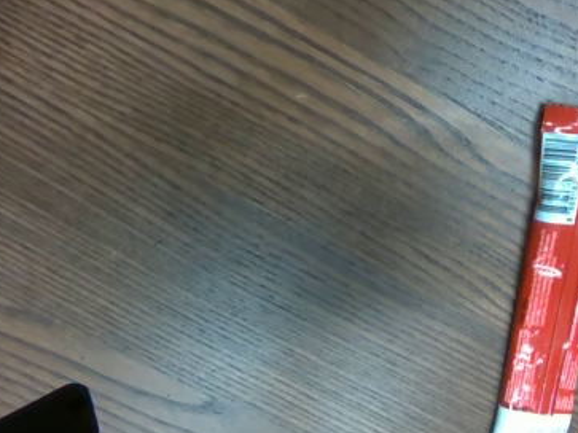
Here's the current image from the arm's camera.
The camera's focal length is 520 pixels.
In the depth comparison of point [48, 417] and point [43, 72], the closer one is point [48, 417].
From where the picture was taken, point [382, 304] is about 0.21m away.
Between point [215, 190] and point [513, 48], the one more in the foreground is point [513, 48].
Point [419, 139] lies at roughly 0.19m from the camera.
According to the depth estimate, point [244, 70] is 0.20m from the camera.
